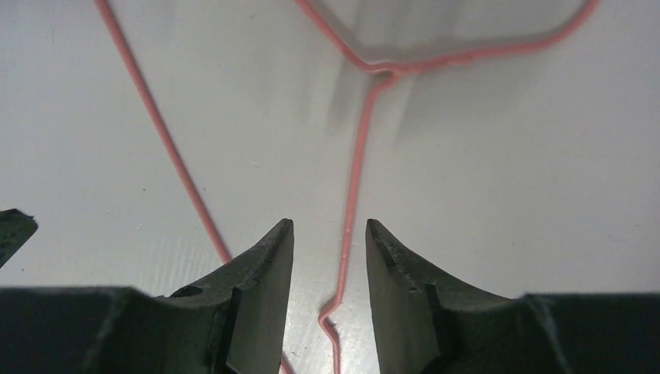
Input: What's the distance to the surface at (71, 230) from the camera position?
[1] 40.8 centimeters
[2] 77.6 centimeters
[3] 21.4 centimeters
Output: [3]
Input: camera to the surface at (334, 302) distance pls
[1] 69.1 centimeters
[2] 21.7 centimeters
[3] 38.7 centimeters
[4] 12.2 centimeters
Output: [2]
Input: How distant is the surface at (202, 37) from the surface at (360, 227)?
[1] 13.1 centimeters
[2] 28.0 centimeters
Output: [1]
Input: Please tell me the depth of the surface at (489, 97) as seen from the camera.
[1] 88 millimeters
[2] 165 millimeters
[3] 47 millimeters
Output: [2]
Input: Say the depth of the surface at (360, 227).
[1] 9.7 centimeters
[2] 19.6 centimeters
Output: [2]
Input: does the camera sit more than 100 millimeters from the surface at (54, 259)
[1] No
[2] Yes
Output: [2]
